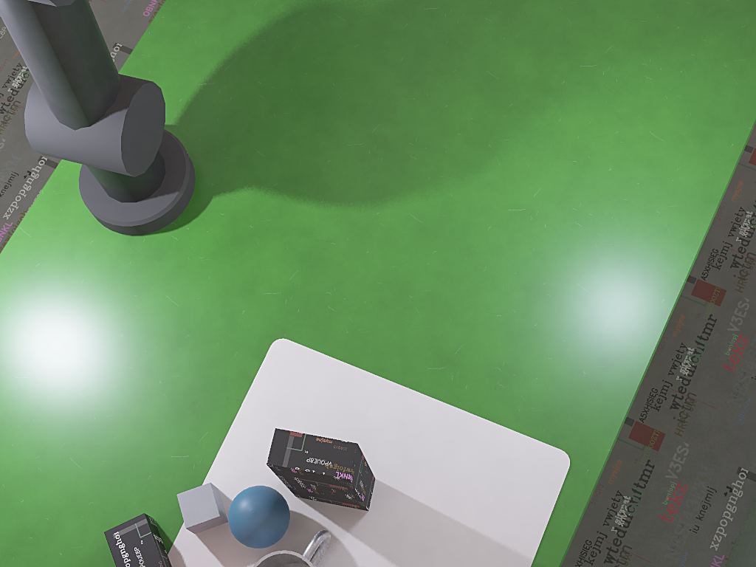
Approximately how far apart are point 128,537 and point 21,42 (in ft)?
1.73

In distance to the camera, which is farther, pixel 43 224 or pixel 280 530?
pixel 43 224

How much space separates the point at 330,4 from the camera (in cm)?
146.4

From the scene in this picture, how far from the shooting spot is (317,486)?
3.694ft

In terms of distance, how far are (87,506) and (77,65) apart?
0.49 m

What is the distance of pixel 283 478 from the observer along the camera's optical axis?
112.3 centimetres

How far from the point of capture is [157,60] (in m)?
1.46

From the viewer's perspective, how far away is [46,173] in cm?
240.2

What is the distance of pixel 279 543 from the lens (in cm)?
121.1

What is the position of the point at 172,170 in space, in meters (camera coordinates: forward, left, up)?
(1.355, 0.252, 0.138)

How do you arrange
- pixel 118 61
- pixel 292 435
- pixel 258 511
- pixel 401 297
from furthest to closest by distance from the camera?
pixel 118 61
pixel 401 297
pixel 258 511
pixel 292 435

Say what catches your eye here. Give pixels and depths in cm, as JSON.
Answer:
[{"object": "ball", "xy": [258, 517], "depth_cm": 115.8}, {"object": "mug", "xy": [296, 559], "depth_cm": 116.2}]

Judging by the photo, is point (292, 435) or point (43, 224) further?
point (43, 224)

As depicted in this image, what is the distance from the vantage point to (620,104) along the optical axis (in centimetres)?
136.7

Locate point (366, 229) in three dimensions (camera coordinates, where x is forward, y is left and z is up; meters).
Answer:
(1.339, 0.014, 0.066)

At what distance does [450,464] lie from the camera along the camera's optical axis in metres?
1.22

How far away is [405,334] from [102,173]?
0.40m

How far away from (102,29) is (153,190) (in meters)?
1.32
